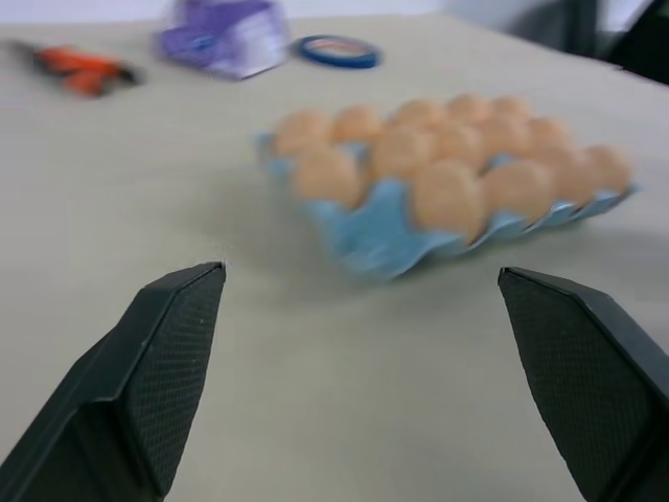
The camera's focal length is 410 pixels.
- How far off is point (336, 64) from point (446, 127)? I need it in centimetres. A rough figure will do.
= 30
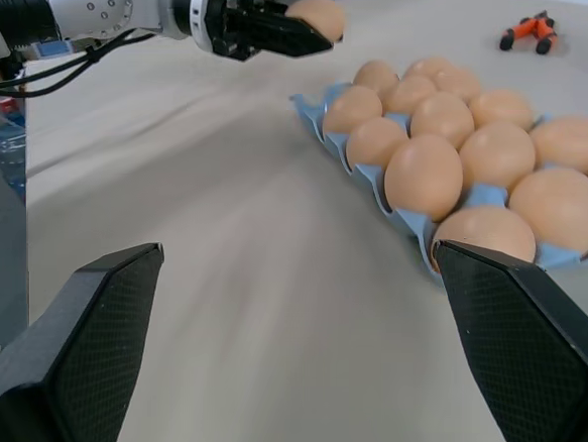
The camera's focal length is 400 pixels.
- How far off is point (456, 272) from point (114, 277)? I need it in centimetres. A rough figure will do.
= 8
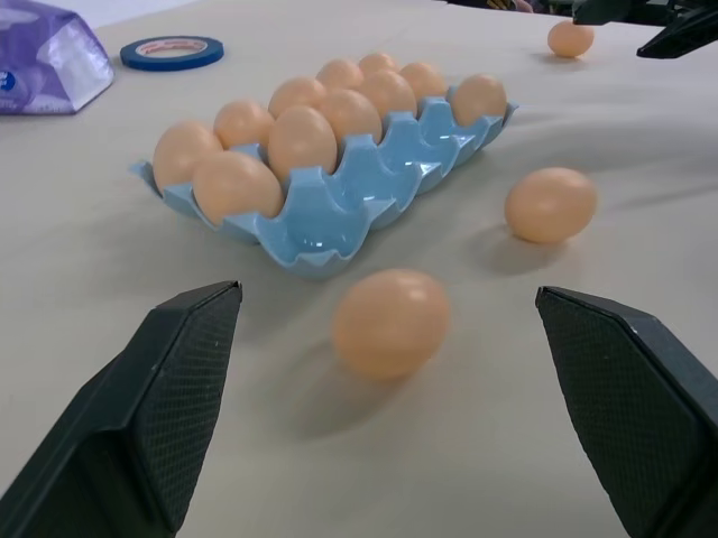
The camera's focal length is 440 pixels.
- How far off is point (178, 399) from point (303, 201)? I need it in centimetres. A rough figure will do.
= 16
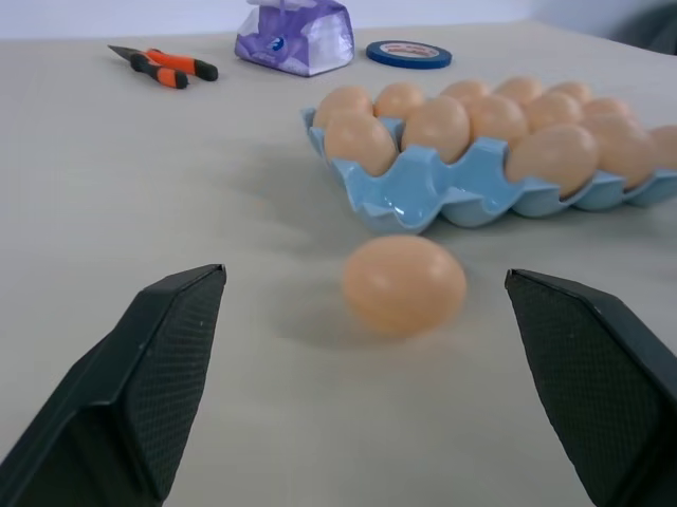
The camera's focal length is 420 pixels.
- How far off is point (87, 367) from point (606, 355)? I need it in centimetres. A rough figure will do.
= 8
